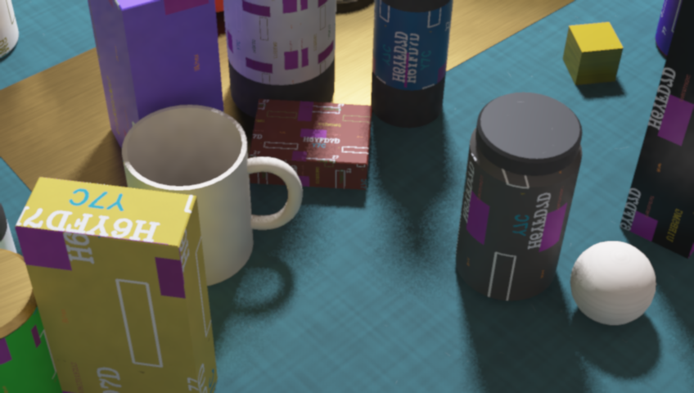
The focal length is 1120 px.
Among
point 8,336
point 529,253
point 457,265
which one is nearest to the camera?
point 8,336

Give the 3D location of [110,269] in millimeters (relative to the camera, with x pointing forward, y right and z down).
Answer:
(609, -128, 40)

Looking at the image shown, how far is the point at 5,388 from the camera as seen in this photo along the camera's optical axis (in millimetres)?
656

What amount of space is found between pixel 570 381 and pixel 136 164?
0.329 meters

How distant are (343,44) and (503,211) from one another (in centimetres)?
31.9

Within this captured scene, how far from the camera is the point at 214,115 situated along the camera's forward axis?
77.6 cm

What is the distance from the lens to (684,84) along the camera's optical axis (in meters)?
0.727

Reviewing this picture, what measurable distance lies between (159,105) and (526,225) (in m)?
0.266

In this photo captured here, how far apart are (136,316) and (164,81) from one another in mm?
198

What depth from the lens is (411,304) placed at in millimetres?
783

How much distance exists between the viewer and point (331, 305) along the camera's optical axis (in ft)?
2.565

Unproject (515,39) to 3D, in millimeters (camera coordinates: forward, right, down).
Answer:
(995, 150, -139)

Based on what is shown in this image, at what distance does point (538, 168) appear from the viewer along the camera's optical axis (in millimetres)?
692

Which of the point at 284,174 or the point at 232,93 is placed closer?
the point at 284,174

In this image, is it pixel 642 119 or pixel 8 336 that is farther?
pixel 642 119

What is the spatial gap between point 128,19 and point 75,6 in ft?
1.058

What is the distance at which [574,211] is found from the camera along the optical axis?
2.785 feet

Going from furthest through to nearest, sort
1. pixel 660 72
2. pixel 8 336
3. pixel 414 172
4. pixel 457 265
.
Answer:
pixel 660 72 > pixel 414 172 > pixel 457 265 > pixel 8 336

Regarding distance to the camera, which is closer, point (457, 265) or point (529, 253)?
point (529, 253)

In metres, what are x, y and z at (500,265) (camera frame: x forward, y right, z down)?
(0.756, 0.103, 0.047)

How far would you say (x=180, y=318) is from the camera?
63.1 cm

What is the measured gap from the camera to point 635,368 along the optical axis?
0.749 m

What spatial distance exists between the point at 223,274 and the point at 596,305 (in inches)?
10.13
